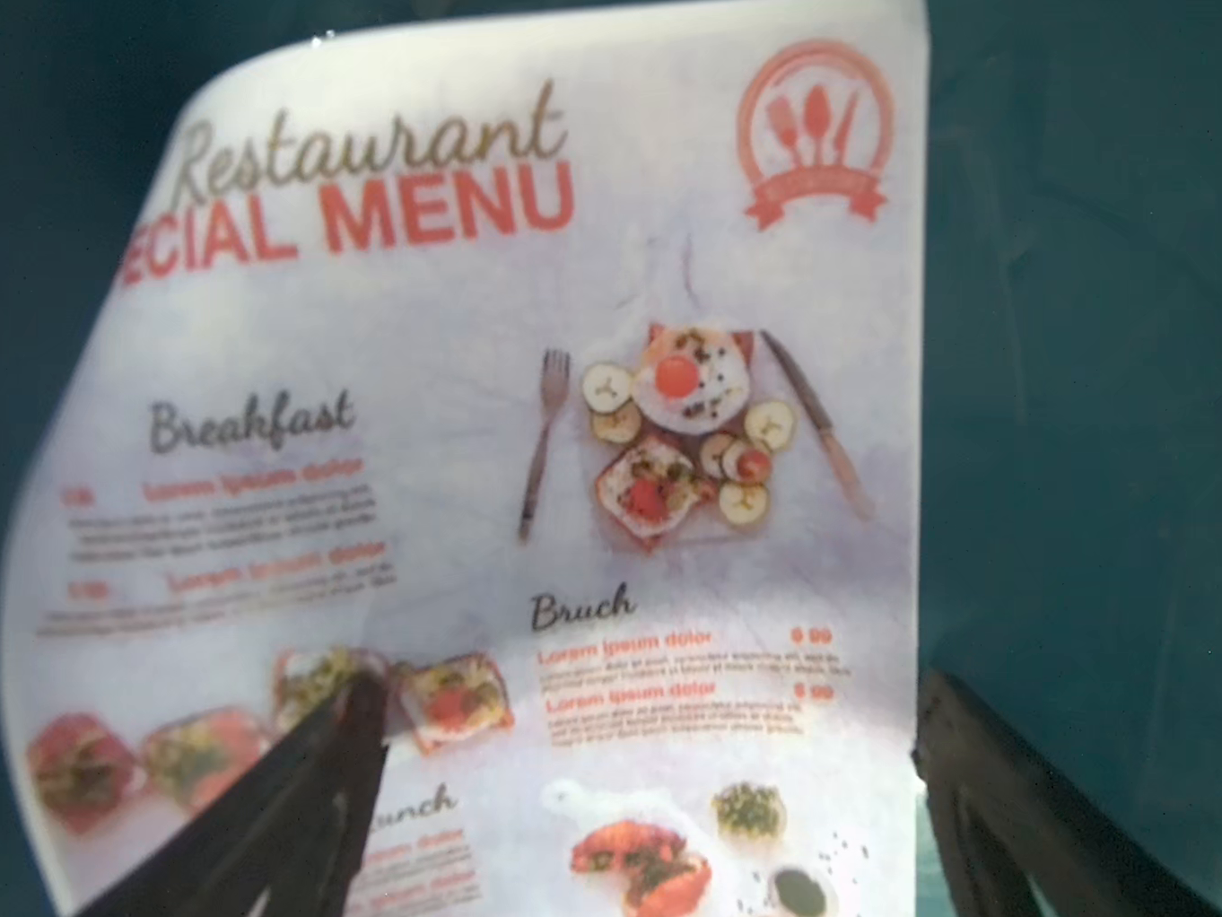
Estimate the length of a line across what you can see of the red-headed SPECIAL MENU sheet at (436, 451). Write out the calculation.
True size ≈ 12.9 cm
Opposite edges: (43, 445), (919, 460)
Apparent size = sqrt((919 - 43)^2 + (460 - 445)^2) = 876 px
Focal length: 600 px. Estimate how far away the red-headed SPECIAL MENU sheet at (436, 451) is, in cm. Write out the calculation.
Distance from the camera = focal length * true size / apparent size = 600 * 12.9 / 876 = 8.8 cm
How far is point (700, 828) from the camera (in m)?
0.105
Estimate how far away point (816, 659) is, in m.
0.097
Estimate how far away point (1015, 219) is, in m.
0.082
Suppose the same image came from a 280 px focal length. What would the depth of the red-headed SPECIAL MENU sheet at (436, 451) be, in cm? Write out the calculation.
Distance from the camera = focal length * true size / apparent size = 280 * 12.9 / 876 = 4.1 cm
